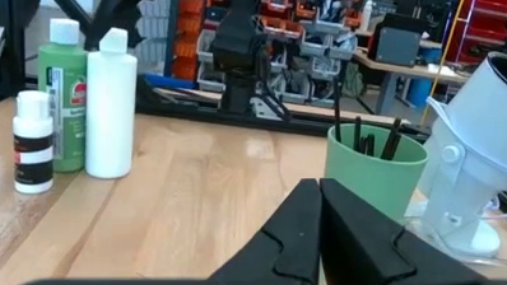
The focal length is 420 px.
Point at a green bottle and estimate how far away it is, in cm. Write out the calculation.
Location: (63, 56)
Edges: (62, 19), (62, 171)
Apparent size = 171 − 19 = 152 px
Physical size ≈ 15.9 cm
Depth = focal length × physical size / apparent size = 420 × 15.9 / 152 = 43.9 cm
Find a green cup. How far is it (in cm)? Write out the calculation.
Location: (382, 180)
Edges: (327, 148), (415, 184)
Apparent size = √((415 − 327)² + (184 − 148)²) = 95 px
Physical size ≈ 7.6 cm
Depth = focal length × physical size / apparent size = 420 × 7.6 / 95 = 33.6 cm
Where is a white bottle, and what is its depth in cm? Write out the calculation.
Location: (111, 64)
Edges: (87, 103), (134, 104)
Apparent size = √((134 − 87)² + (104 − 103)²) = 47 px
Physical size ≈ 4.7 cm
Depth = focal length × physical size / apparent size = 420 × 4.7 / 47 = 42.0 cm
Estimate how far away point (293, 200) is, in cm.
9.0
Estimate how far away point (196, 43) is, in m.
2.474
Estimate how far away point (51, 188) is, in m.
0.420
